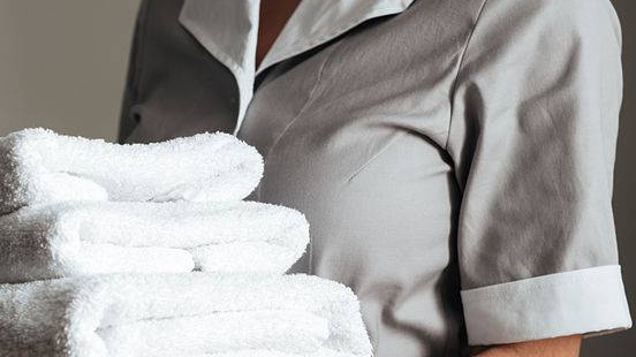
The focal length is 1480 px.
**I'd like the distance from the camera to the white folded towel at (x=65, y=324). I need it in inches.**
Its depth is about 28.3 inches.

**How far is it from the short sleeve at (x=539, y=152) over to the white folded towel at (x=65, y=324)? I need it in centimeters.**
Close to 35.2 centimeters.

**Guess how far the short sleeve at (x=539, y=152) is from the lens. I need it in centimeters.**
Maybe 90.5 centimeters.

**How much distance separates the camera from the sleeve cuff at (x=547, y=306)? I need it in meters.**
Close to 0.905 meters.

